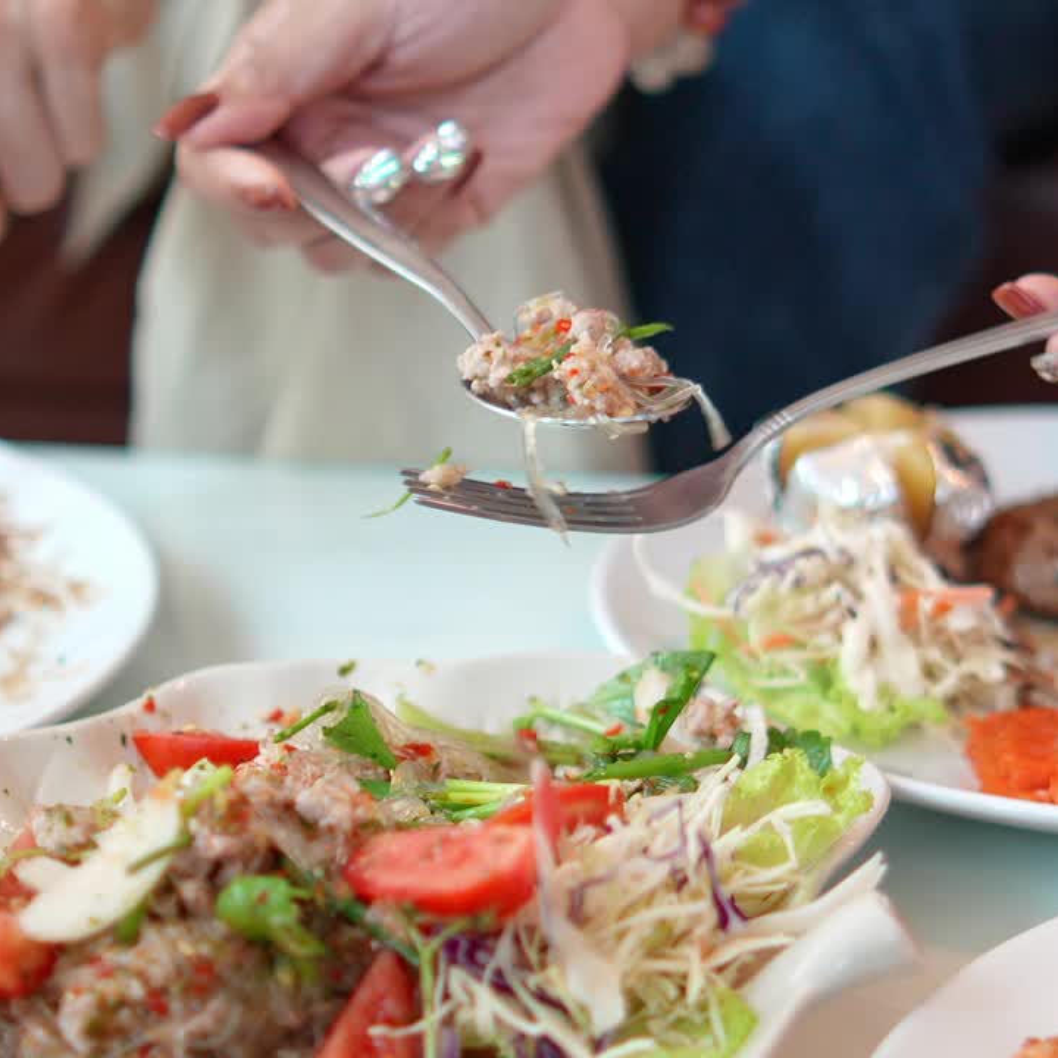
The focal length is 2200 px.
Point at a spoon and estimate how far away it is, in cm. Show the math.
Location: (438, 287)
Endpoints: (254, 147), (648, 426)
Span in pixels = sqrt((648 - 254)**2 + (426 - 147)**2) = 483 px
Real span ~ 10.9 cm
Distance from the camera = focal length * real span / span in pixels = 2200 * 10.9 / 483 = 49.6 cm
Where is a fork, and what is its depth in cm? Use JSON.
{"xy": [726, 466], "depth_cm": 46.2}
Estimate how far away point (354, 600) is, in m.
0.58
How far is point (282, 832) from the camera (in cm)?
37.8
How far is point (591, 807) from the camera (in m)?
0.40
